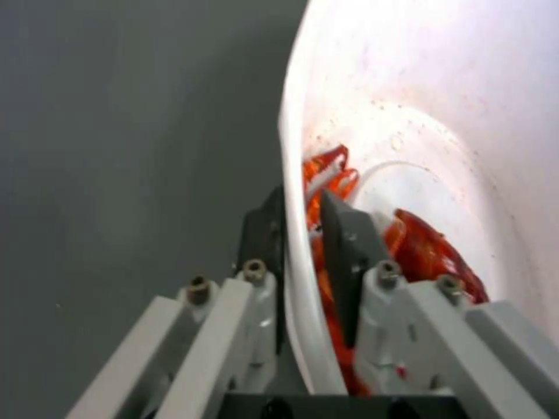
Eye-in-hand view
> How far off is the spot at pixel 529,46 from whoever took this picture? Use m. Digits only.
0.163
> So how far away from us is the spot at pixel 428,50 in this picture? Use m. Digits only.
0.177
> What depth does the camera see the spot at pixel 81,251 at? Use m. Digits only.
0.149
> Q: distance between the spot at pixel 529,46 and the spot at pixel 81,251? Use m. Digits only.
0.267
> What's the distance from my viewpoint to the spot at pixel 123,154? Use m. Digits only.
0.169
